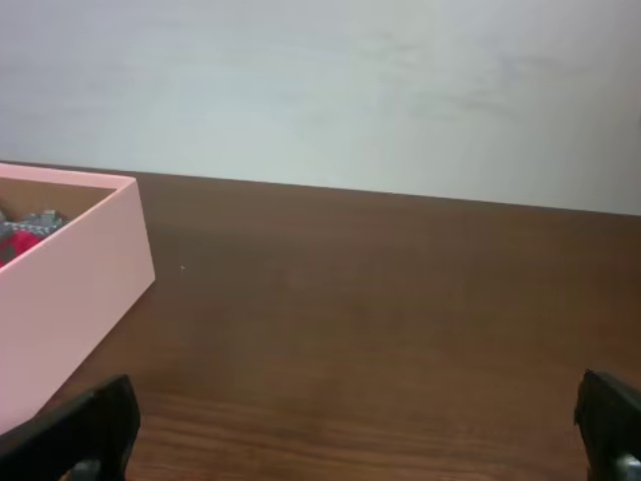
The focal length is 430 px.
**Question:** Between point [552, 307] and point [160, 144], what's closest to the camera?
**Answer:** Point [552, 307]

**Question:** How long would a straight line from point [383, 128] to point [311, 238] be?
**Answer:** Approximately 19.2 cm

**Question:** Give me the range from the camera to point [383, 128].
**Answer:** Approximately 57.8 cm

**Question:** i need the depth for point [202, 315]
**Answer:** Approximately 38.0 cm

